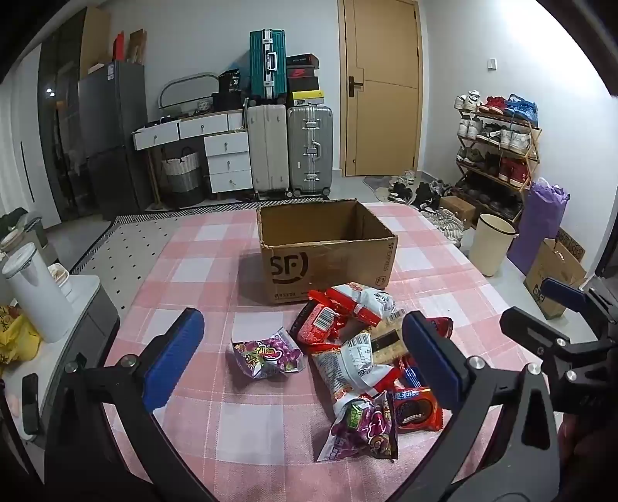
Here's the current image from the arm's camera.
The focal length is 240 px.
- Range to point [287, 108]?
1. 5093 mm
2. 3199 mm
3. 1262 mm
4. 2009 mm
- 4. 2009 mm
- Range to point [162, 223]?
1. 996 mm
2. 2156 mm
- 2. 2156 mm
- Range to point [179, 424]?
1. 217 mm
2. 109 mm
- 1. 217 mm
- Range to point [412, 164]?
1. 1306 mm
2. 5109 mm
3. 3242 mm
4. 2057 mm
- 3. 3242 mm
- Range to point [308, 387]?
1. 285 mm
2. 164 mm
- 1. 285 mm
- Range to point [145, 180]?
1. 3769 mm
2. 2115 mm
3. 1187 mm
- 2. 2115 mm
